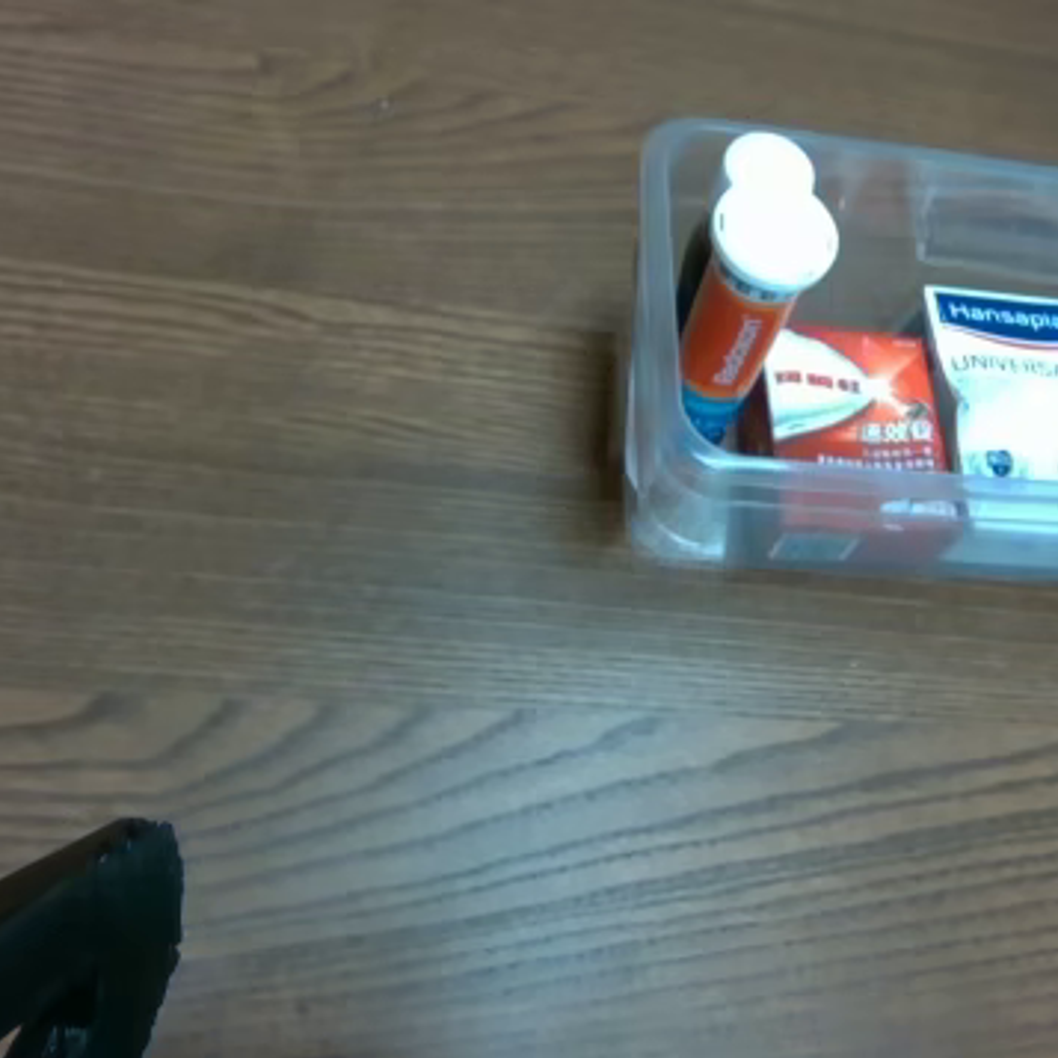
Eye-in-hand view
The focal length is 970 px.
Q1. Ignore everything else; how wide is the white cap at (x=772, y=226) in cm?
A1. 3.3 cm.

